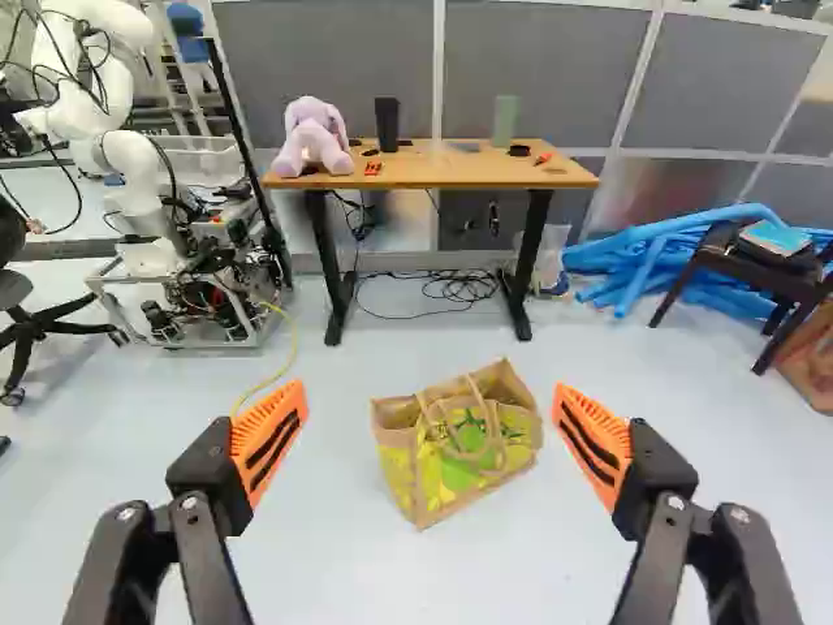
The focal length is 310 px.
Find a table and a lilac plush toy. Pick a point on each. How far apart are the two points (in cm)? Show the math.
Table: at (450, 167), depth ≈ 106.2 cm
Lilac plush toy: at (314, 139), depth ≈ 93.5 cm
Difference in the image plane ≈ 42.2 cm
Depth difference = 106.2 − 93.5 = 12.7 cm
Straight-line distance = √(difference in the image plane² + depth difference²) = √(42.2² + 12.7²) = 44.1 cm
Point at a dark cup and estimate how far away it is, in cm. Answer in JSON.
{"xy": [387, 124], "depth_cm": 109.8}
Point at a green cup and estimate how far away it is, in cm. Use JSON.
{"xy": [505, 121], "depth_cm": 123.0}
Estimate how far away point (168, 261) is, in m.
1.07
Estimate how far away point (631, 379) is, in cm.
128.2
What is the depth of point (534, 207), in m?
1.21
